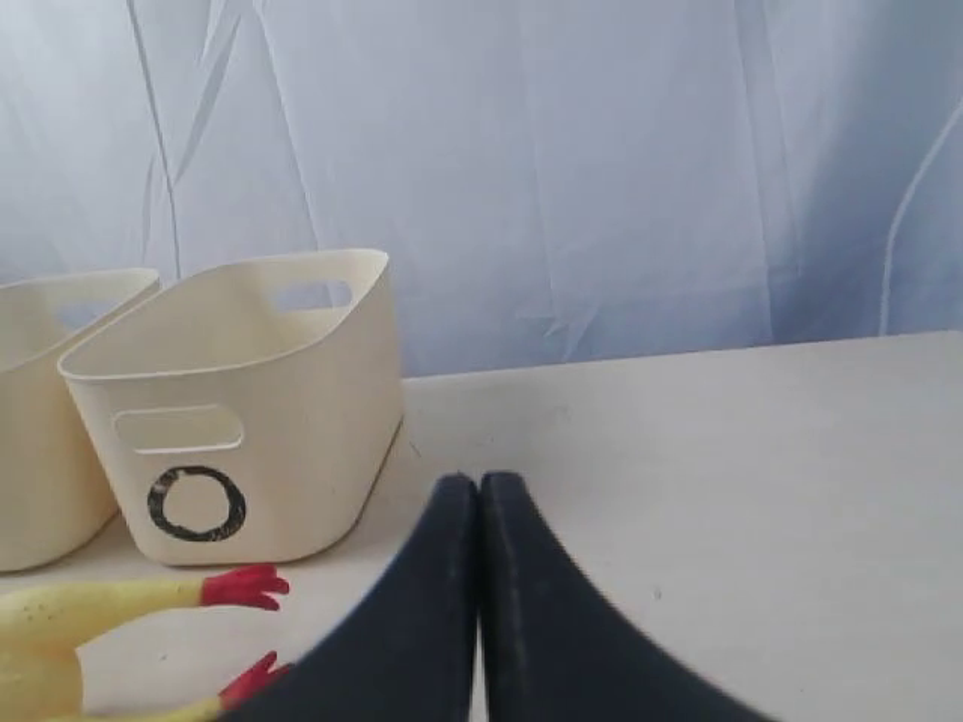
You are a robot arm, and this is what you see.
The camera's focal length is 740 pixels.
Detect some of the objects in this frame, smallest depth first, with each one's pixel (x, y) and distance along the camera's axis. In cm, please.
1. yellow rubber chicken: [41, 629], 34.3 cm
2. beige plastic basket: [250, 411], 45.2 cm
3. beige plastic basket: [54, 494], 50.5 cm

